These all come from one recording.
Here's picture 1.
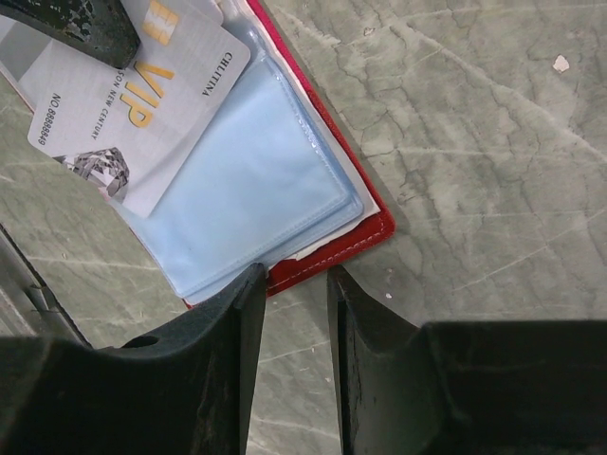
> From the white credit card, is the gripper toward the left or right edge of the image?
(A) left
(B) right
B
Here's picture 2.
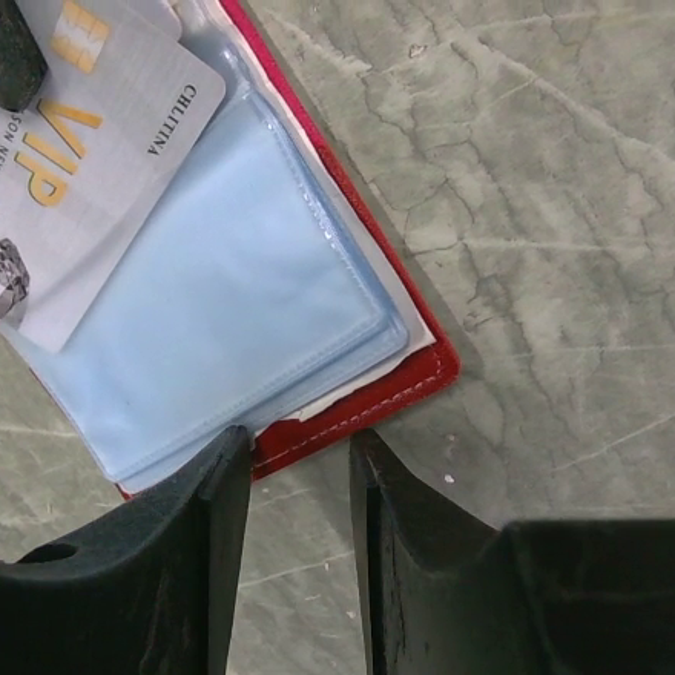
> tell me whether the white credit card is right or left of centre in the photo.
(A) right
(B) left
B
